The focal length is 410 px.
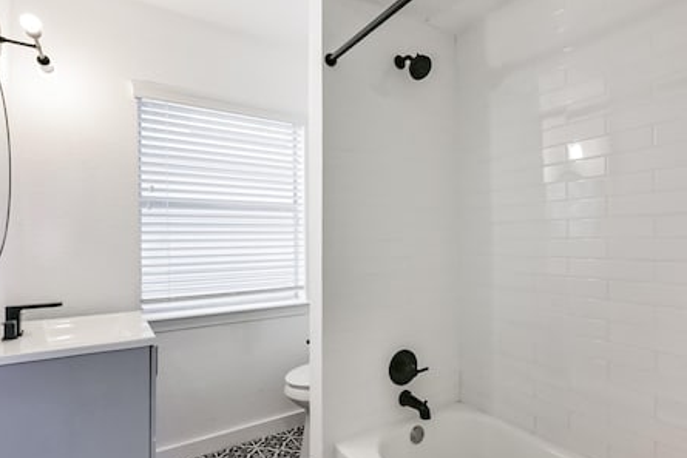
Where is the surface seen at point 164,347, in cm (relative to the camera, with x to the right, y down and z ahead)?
(-95, 65, 233)

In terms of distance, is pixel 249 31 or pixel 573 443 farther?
pixel 249 31

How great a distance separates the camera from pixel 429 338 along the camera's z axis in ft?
6.49

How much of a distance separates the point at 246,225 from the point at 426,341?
4.47ft

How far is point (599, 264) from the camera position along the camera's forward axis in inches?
56.6

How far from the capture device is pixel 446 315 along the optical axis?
6.68 ft

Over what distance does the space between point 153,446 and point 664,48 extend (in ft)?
7.32

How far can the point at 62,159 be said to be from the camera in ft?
6.91

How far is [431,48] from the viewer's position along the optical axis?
2031 mm

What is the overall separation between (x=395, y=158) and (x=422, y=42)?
2.02 feet

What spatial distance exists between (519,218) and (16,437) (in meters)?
1.97

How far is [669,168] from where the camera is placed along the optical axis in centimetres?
124

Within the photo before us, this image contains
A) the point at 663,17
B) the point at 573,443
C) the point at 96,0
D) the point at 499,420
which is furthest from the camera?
the point at 96,0

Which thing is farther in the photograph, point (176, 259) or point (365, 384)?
point (176, 259)

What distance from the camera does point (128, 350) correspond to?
151 centimetres

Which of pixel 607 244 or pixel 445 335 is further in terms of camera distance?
pixel 445 335

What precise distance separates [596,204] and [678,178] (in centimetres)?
28

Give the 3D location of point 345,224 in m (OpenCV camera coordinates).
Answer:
(0.02, -0.02, 1.75)

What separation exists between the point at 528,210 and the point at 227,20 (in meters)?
1.97

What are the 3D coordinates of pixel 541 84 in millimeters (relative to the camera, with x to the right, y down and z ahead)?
(853, -621, 1671)

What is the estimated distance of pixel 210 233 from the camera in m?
2.56

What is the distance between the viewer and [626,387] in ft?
4.44

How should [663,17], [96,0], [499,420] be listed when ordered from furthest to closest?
[96,0] → [499,420] → [663,17]
